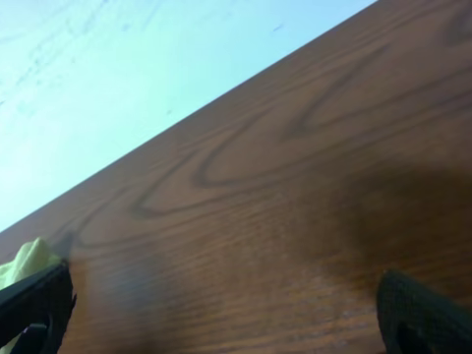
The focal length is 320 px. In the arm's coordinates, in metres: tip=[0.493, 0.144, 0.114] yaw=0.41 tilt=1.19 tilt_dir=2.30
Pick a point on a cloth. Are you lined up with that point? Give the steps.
Cloth: pixel (34, 259)
Spot straight below the gripper: (360, 348)
Error right in the image ≈ -0.328 m
Error up in the image ≈ 0.114 m
Image right, in the arm's axes = (cos(yaw), sin(yaw)) = (cos(0.41), sin(0.41)) = (0.917, 0.399)
Image up, in the arm's axes = (-sin(yaw), cos(yaw)) = (-0.399, 0.917)
Move = error right × image right + error up × image up = -0.328 × (0.917, 0.399) + 0.114 × (-0.399, 0.917) = (-0.346, -0.026) m
New position = tip + move = (0.493, 0.144) + (-0.346, -0.026) = (0.147, 0.118) m
Length of the move = √((-0.346)² + (-0.026)²) = 0.347 m
Lined up (within 0.02 m)? 0.347 ≥ 0.02, so no
